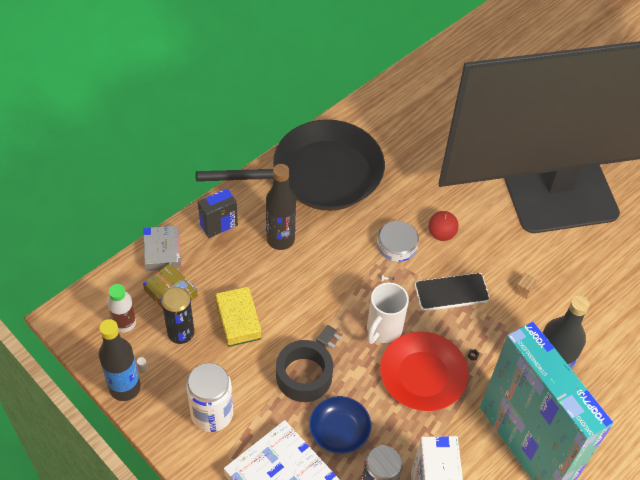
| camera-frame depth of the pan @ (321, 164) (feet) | 7.5 |
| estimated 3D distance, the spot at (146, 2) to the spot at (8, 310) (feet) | 4.1 |
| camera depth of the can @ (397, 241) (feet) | 7.0 |
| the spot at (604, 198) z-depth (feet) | 7.4 |
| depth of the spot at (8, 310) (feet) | 9.4 |
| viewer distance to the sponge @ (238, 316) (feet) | 6.6 |
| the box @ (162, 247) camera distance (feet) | 6.9 |
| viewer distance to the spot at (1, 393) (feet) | 6.8 |
